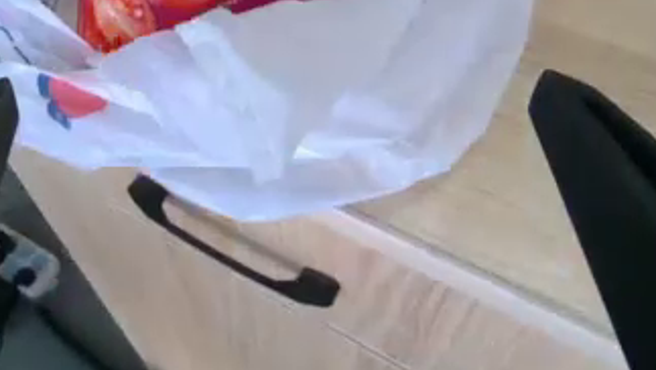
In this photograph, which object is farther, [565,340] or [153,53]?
[565,340]

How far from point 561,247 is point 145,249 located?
1.050ft

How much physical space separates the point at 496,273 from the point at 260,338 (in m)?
0.30

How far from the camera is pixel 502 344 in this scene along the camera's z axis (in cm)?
32.0

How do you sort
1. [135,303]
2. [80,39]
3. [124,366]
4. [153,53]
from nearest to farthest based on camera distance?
[153,53] → [80,39] → [135,303] → [124,366]

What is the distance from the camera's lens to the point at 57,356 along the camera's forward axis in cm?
122.4

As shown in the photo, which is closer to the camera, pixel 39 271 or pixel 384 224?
pixel 384 224

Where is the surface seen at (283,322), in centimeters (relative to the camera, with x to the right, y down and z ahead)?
(-3.2, 9.4, 47.2)

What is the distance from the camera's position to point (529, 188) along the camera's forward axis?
0.30m

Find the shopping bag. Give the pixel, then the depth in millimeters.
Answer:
[435,66], 260 millimeters

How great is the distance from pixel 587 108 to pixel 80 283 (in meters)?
1.30

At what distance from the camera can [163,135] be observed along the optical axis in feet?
0.82

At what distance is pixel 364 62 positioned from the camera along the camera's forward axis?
242 mm

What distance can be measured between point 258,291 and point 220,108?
0.27m

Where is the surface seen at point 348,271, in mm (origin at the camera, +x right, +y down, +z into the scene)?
(9, 43, 343)

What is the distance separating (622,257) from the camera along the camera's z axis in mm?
103

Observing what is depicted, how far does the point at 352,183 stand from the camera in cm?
27.2

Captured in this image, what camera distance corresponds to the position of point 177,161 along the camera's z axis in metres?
0.26
